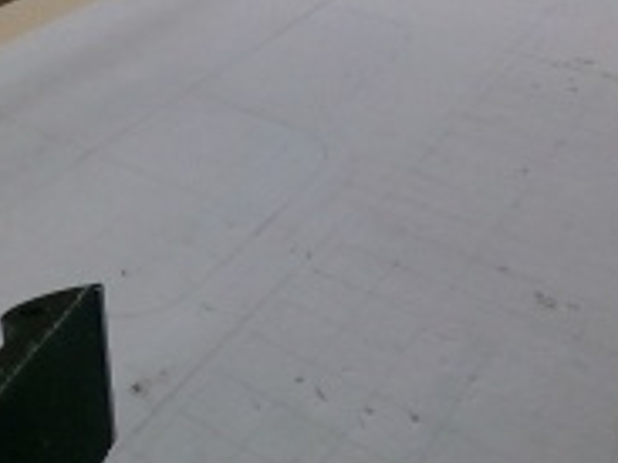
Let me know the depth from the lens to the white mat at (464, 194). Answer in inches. 12.8
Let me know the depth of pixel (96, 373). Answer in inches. 4.0
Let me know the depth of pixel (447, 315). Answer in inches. 10.4
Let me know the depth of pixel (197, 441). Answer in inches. 8.6
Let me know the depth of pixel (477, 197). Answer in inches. 12.7
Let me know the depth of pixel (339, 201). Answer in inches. 12.6
